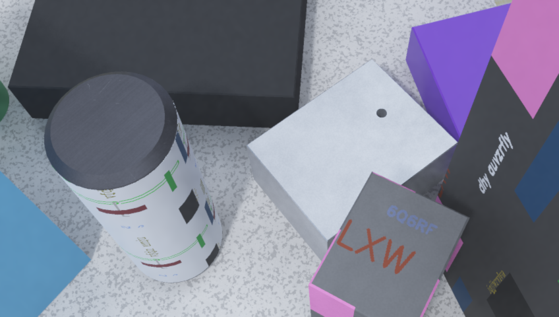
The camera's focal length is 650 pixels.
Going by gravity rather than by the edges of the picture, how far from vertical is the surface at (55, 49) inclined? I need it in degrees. 90
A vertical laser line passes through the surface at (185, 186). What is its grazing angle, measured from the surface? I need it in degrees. 0
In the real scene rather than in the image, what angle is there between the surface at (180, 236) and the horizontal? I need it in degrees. 90
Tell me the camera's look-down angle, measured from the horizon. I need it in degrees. 63
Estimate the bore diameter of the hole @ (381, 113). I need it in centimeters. 0.6
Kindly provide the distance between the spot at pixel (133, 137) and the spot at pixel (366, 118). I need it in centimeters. 14.4
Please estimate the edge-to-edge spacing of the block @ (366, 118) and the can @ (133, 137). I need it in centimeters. 3.0
